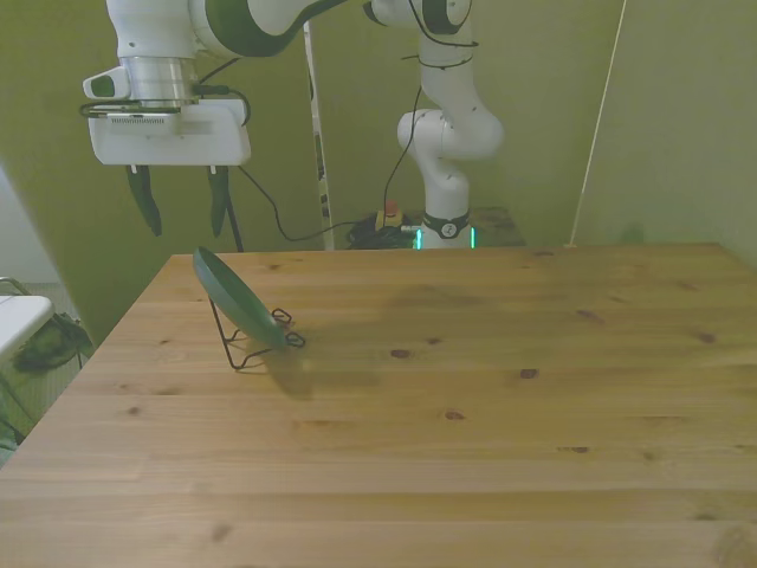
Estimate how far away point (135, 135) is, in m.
0.586
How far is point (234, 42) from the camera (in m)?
0.523
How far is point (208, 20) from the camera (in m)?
0.528
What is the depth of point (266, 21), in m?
0.514
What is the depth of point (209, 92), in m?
0.572
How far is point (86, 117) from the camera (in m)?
0.577
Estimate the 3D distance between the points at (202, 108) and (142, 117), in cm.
8.2
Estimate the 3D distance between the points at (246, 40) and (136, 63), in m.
0.130
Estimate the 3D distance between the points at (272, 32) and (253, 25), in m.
0.024
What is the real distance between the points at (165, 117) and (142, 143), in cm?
4.7
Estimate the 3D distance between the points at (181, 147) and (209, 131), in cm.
4.4
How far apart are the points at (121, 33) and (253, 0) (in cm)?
16.1
